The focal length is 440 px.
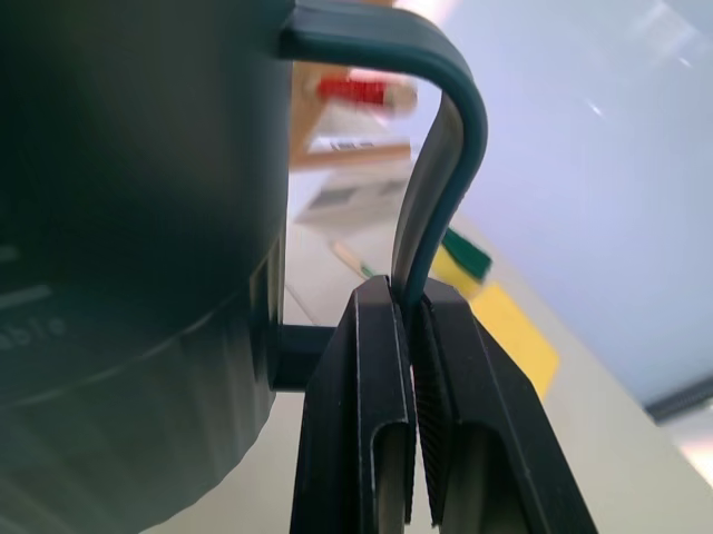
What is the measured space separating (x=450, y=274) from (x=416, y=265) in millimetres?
419

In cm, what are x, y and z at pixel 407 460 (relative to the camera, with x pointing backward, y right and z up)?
(-6.1, 0.8, -2.7)

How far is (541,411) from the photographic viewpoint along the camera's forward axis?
63 mm

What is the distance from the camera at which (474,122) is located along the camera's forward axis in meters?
0.059

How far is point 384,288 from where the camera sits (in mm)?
83

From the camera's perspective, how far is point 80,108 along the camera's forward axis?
0.061 meters

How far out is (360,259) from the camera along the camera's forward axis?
0.434 metres

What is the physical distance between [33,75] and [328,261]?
0.347 meters

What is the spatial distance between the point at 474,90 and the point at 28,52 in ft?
0.189

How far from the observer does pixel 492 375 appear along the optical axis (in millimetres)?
65

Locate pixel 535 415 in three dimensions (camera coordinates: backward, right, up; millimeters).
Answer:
(-62, 26, -21)

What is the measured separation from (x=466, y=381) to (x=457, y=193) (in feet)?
0.090

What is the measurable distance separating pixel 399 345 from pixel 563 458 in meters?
0.027

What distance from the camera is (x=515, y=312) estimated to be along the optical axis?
459 millimetres

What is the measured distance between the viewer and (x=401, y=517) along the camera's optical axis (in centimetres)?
6.4

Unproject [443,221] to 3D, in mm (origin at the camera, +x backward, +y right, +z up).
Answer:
(-69, 15, 7)

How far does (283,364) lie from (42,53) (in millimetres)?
71

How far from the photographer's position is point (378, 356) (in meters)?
0.066
